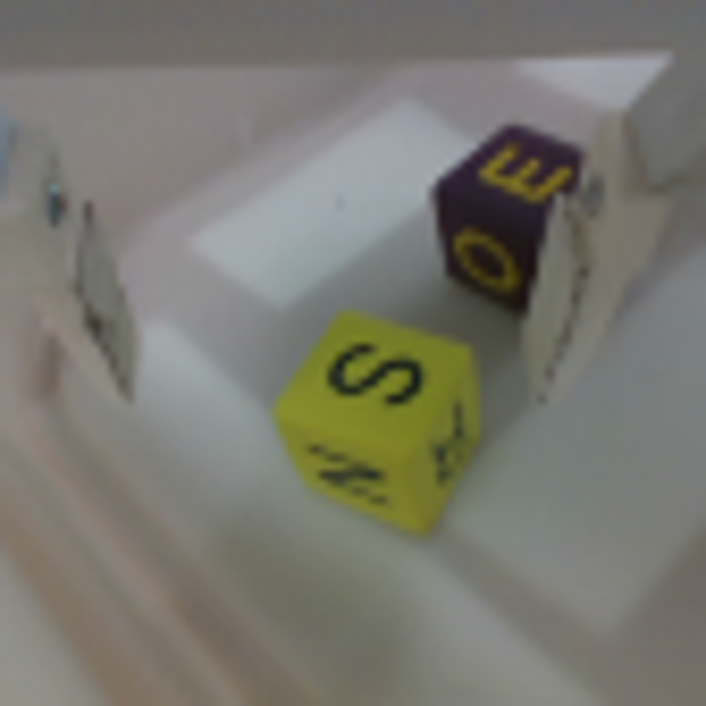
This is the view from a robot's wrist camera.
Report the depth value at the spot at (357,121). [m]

The camera is 0.324 metres from the spot at (357,121).

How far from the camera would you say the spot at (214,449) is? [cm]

I'd estimate 23.7 centimetres.

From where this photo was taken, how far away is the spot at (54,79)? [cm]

Depth: 28.4 centimetres.

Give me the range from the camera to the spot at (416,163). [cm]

Around 30.3 centimetres.

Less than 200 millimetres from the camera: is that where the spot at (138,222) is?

no

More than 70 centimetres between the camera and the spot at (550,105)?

no

